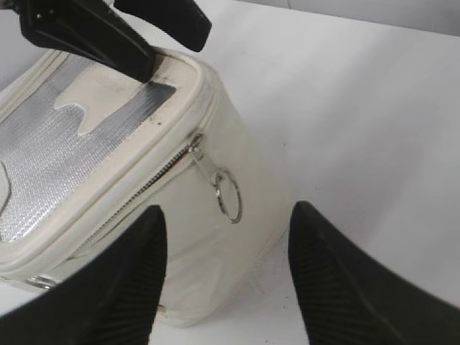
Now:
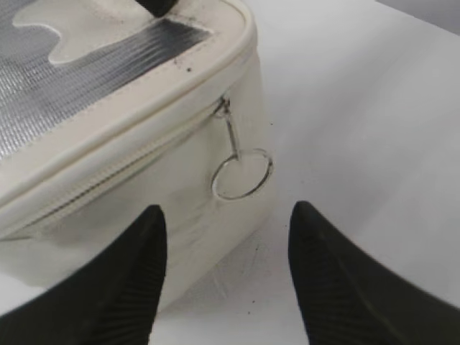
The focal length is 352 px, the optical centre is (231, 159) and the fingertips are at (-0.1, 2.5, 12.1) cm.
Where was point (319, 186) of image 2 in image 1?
[331, 190]
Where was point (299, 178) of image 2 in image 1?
[313, 185]
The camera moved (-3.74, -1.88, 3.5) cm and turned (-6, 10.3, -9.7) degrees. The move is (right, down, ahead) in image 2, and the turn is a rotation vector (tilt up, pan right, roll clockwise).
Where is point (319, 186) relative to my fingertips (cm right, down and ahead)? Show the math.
Same point in image 1: (331, 190)
Lens distortion: small
Without the rotation = (331, 190) rotated by (6, -10.3, 9.7) degrees = (262, 163)
Parallax in x = 262 - 319 = -57 px
Pixels from centre = 262 - 231 = 31 px
Depth = (focal length * move right - pixels from centre * move ahead) / parallax = (352 * (-3.74) - 31 * 3.5) / (-57) = (-1316.48 - 108.5) / (-57) = -1424.98 / (-57) = 25.0 cm
Right of the camera = (x - centre x) * depth / focal length = (319 - 231) * 25.0 / 352 = 6.2 cm
Down from the camera = (y - centre y) * depth / focal length = (186 - 159) * 25.0 / 352 = 1.9 cm
From the fingertips = (right, down, depth) - fingertips = (6.2, 1.9, 25.0) - (-0.1, 2.5, 12.1) = (6.3, -0.6, 12.9) cm
Between the fingers? no
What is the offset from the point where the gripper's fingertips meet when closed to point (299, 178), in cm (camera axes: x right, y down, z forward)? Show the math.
Same point in image 1: (313, 185)
Lens distortion: small
Without the rotation = (313, 185) rotated by (6, -10.3, 9.7) degrees = (246, 156)
Parallax in x = 246 - 299 = -53 px
Pixels from centre = 246 - 231 = 15 px
Depth = (focal length * move right - pixels from centre * move ahead) / parallax = (352 * (-3.74) - 15 * 3.5) / (-53) = (-1316.48 - 52.5) / (-53) = -1368.98 / (-53) = 25.8 cm
Right of the camera = (x - centre x) * depth / focal length = (299 - 231) * 25.8 / 352 = 5.0 cm
Down from the camera = (y - centre y) * depth / focal length = (178 - 159) * 25.8 / 352 = 1.4 cm
From the fingertips = (right, down, depth) - fingertips = (5.0, 1.4, 25.8) - (-0.1, 2.5, 12.1) = (5.1, -1.1, 13.7) cm
Between the fingers? no
